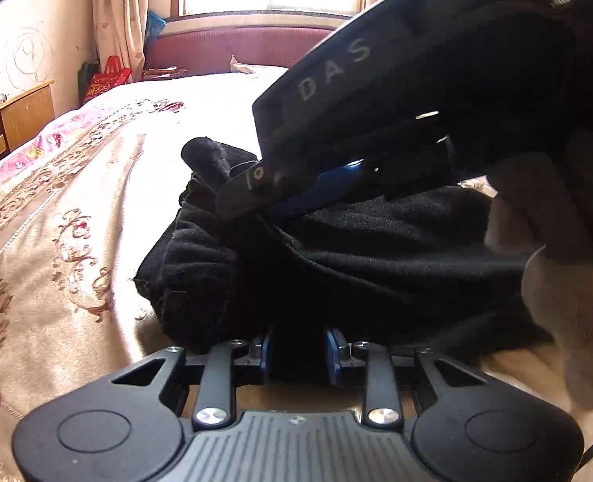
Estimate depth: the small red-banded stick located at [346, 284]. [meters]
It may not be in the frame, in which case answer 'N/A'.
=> N/A
Where in the image do you see the dark red padded headboard, and how far from the camera (in meters)? It may not be in the frame, in which case answer 'N/A'.
=> [255, 46], 1.706 metres
i need the depth for the cream floral satin bedspread located at [59, 243]
[meters]
It may not be in the frame, in which case answer 'N/A'.
=> Close to 0.226 metres.
Find the red bag and give the pixel. It may not be in the frame, in which case answer 'N/A'.
=> [106, 79]
